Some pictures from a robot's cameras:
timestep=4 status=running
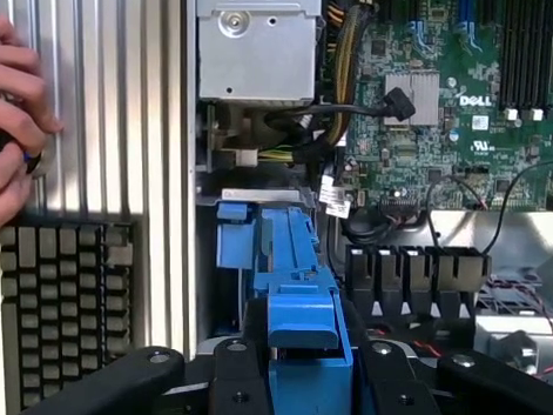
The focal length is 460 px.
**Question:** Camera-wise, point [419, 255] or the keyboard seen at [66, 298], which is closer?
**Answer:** Point [419, 255]

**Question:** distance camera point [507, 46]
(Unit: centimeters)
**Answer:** 37.9cm

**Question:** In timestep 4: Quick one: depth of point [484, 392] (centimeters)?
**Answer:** 9.9cm

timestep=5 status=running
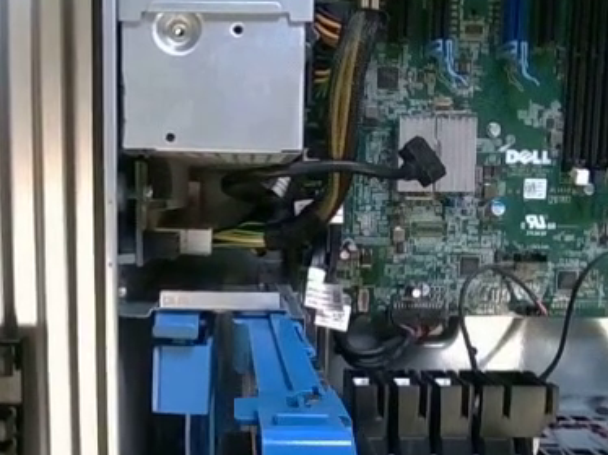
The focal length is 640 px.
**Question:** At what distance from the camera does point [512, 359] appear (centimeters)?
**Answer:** 40.2cm

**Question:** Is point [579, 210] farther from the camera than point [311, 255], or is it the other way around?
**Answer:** Point [579, 210]

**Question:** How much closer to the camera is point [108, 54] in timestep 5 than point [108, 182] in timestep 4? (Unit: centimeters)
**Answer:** 21.7cm

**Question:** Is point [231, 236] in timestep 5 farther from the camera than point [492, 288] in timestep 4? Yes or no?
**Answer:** No

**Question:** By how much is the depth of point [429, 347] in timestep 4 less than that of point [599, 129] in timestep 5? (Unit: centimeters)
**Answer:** 5.1cm

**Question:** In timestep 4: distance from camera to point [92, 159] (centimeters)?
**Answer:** 42.8cm

